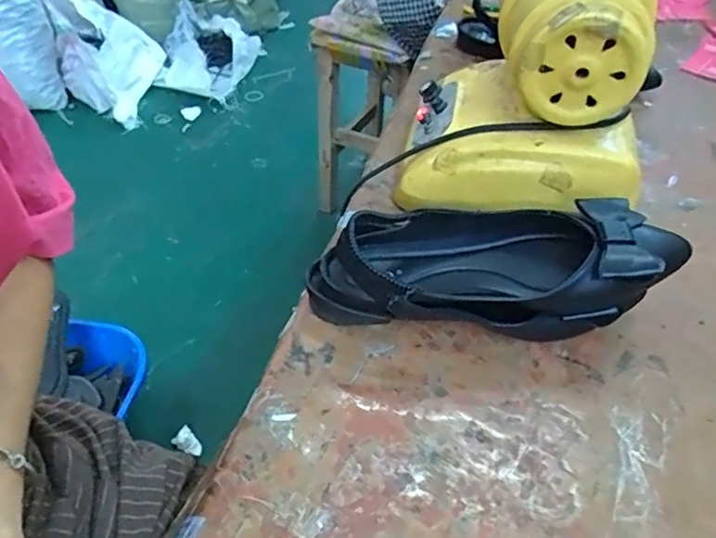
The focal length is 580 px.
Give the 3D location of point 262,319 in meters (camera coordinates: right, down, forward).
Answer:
(-0.223, 0.117, 1.338)

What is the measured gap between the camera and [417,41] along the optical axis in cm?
115.9

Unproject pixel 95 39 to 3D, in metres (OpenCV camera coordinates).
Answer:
(-0.860, -0.754, 1.893)

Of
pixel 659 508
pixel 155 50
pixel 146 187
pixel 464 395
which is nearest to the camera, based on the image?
pixel 659 508

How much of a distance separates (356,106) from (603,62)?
1292 millimetres

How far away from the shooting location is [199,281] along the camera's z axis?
1.463 m

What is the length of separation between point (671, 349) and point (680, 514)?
137 millimetres

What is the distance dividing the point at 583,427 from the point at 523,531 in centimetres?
8.7

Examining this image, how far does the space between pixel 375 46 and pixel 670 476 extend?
1069 mm

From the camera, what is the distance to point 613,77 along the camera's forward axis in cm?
43.5

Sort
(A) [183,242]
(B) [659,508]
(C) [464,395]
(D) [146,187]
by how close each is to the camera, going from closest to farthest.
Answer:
1. (B) [659,508]
2. (C) [464,395]
3. (A) [183,242]
4. (D) [146,187]

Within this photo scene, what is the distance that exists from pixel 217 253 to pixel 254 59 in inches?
41.44

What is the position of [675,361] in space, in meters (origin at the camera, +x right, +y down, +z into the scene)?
(0.239, 0.069, 0.434)

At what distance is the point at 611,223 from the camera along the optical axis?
0.404 meters

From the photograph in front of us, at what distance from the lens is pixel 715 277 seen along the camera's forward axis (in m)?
0.481

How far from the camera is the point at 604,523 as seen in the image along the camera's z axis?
349 millimetres

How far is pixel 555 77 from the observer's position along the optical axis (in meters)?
0.448

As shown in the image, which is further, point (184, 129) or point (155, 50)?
point (155, 50)

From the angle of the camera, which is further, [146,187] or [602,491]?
[146,187]

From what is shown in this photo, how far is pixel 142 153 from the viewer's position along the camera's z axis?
76.07 inches

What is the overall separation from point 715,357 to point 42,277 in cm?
48.2

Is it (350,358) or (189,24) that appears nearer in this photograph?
(350,358)

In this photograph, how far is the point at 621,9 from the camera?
41.4 cm
